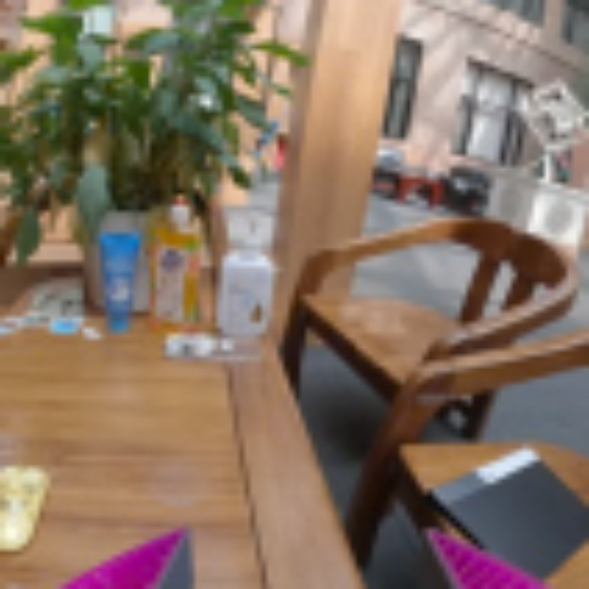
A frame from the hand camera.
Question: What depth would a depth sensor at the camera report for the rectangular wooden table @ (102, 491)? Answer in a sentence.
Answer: The depth is 0.42 meters.

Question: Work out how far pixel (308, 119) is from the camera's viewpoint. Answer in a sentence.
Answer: Pixel (308, 119) sits about 1.74 meters away.

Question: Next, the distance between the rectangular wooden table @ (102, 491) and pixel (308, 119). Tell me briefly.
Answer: About 1.58 meters.

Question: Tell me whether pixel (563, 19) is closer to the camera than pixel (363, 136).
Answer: no

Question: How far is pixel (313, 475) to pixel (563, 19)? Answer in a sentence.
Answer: My estimate is 9.07 meters.

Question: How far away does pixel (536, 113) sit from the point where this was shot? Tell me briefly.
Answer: Maybe 5.36 meters.

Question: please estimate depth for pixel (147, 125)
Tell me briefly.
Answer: 1.02 meters from the camera.

